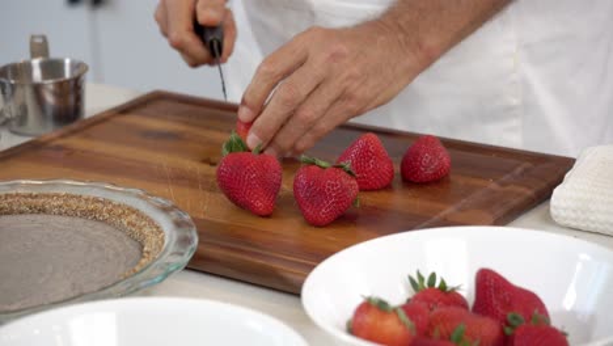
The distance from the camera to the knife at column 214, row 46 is 113 centimetres.
